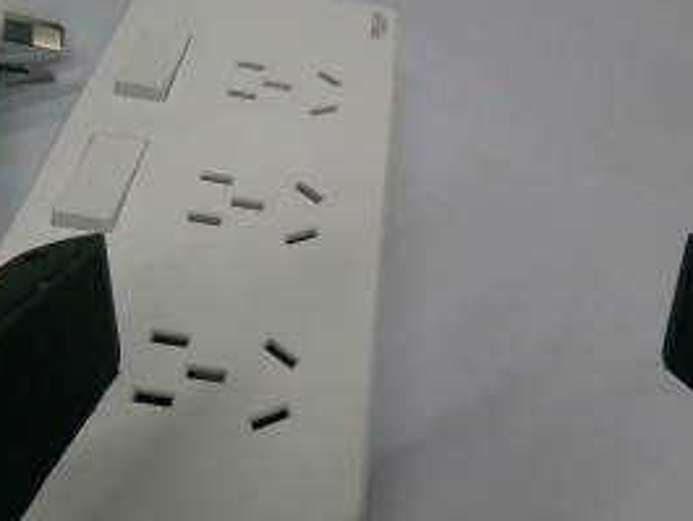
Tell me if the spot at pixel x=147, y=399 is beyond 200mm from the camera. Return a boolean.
False
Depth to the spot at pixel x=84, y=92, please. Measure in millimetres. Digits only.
153
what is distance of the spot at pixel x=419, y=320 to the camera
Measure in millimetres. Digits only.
159
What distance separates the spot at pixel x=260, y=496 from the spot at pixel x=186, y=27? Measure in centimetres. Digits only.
13.7
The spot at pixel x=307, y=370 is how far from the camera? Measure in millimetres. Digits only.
120
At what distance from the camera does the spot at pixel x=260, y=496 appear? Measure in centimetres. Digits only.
10.6
